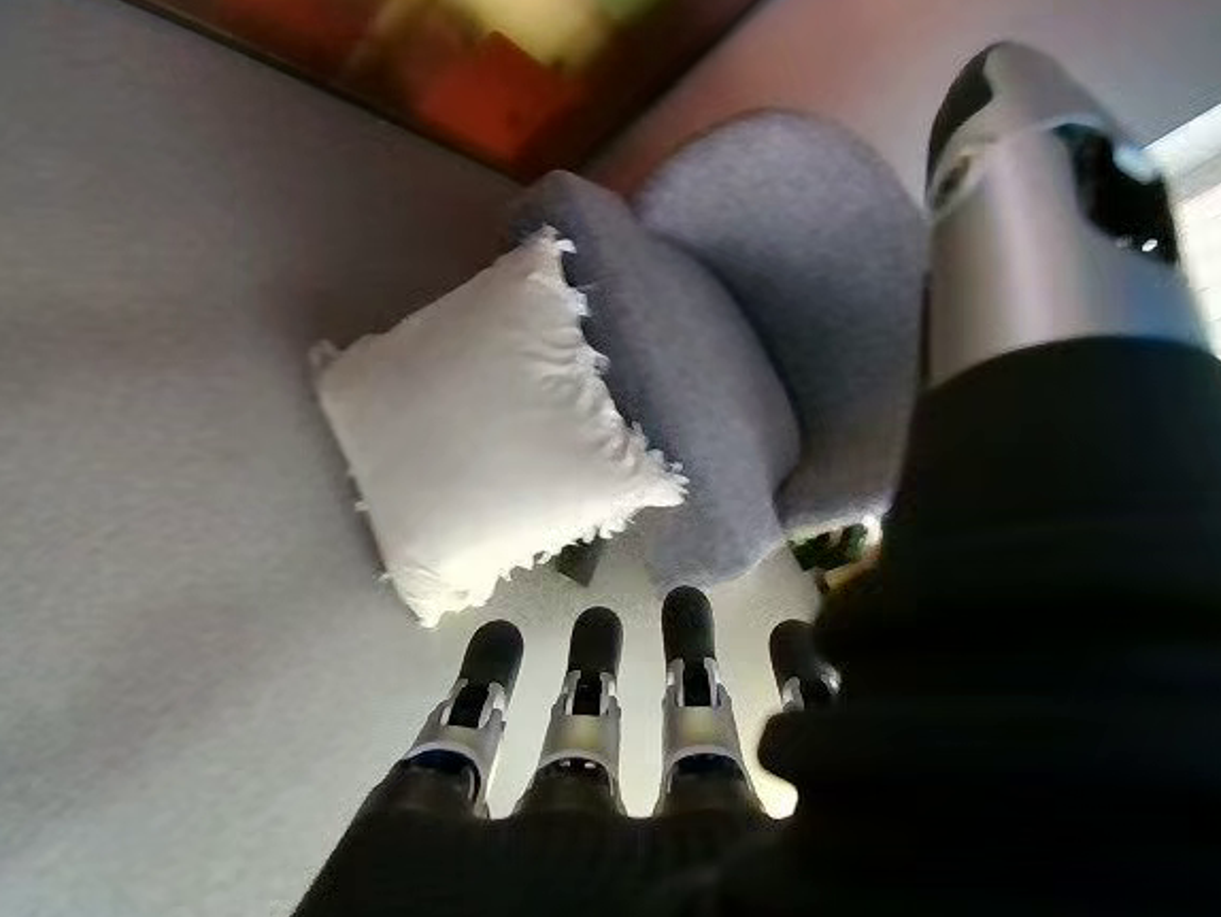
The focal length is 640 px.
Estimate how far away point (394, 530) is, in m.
0.771
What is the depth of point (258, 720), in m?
0.634
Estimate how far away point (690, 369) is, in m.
0.878
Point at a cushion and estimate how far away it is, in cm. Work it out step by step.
Pixel: (490, 447)
Opposite edges: (428, 309), (550, 553)
Span in pixels = sqrt((550 - 428)^2 + (553 - 309)^2) = 273 px
Real span ≈ 33.3 cm
Depth = focal length * real span / span in pixels = 640 * 33.3 / 273 = 78.1 cm
